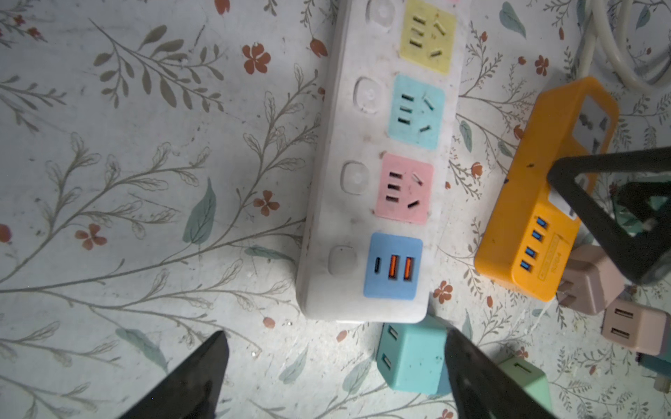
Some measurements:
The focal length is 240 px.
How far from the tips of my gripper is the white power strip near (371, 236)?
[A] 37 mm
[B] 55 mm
B
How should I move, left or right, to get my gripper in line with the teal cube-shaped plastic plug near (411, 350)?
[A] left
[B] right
B
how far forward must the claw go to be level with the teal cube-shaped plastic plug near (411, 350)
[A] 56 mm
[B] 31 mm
B
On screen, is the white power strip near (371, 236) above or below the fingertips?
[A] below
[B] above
B
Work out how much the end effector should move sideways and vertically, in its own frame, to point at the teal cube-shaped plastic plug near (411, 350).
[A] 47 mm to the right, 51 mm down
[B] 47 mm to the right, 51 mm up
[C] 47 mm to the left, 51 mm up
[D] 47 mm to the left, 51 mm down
A
